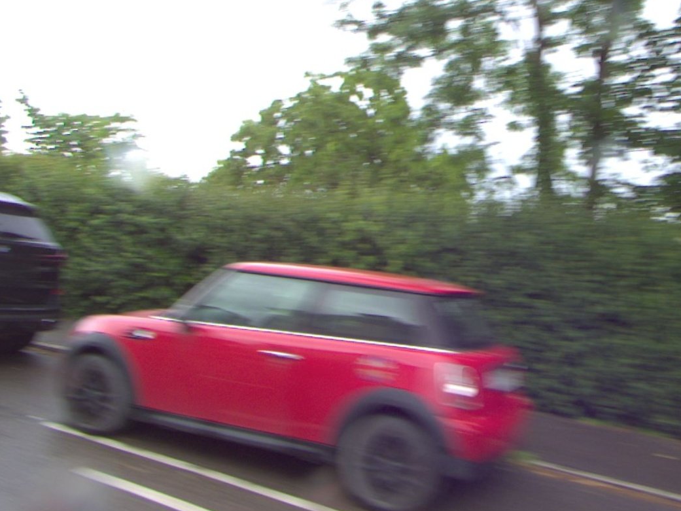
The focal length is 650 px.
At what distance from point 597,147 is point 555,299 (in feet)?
11.8

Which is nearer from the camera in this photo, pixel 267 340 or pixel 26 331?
pixel 267 340

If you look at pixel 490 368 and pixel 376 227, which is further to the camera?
pixel 376 227

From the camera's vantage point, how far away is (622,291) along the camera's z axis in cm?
670

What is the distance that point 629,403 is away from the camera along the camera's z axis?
261 inches

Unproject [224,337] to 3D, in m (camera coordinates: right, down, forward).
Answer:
(-0.77, 0.55, 4.62)

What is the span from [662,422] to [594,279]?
5.52 feet

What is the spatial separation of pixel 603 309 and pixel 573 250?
0.78 m

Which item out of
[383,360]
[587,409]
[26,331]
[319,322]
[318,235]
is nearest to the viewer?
[383,360]

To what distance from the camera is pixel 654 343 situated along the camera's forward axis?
250 inches

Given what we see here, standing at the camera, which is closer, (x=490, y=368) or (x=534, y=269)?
(x=490, y=368)

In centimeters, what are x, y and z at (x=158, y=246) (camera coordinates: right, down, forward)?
(-268, -11, 1038)

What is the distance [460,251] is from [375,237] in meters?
1.16

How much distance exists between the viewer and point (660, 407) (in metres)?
6.42

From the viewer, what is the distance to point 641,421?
664cm

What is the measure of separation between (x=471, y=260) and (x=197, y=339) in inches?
151

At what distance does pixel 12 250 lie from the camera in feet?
23.4

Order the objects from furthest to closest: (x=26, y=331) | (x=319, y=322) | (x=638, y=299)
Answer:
(x=26, y=331)
(x=638, y=299)
(x=319, y=322)

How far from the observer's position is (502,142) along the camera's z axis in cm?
1239

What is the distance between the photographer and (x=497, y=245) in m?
7.45

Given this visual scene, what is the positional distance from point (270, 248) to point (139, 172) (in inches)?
144

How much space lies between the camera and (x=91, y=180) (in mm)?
11416

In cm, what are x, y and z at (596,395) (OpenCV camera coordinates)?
(287, 152, 686)
